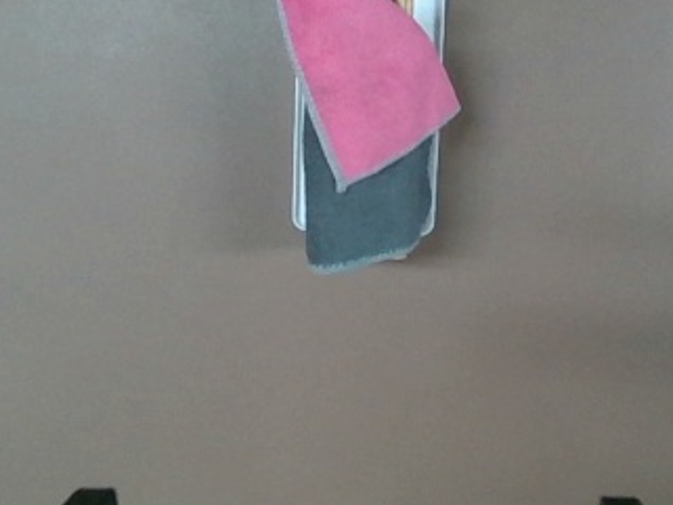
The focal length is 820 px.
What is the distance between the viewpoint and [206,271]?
63.7cm

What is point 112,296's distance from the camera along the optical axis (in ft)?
2.13

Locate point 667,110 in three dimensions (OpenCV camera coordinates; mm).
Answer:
(244, -105, 577)

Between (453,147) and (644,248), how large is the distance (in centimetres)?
16.4

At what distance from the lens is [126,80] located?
0.62 metres

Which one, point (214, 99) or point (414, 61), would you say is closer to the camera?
point (414, 61)

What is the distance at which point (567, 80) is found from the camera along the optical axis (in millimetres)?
581

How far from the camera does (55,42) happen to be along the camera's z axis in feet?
2.02

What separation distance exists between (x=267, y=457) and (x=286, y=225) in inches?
7.45

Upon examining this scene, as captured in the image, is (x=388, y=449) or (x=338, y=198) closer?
(x=338, y=198)

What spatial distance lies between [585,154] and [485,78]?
9.4 cm

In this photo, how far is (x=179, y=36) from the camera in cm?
60.6

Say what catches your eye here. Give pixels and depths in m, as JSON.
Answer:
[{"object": "cloth", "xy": [372, 214], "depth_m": 0.501}]

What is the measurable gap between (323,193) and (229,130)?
0.16m

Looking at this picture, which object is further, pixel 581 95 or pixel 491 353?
pixel 491 353

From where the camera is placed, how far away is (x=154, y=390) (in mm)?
659

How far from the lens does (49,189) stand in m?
0.64

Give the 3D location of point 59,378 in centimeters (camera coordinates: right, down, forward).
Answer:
(-21.7, 9.9, 66.6)
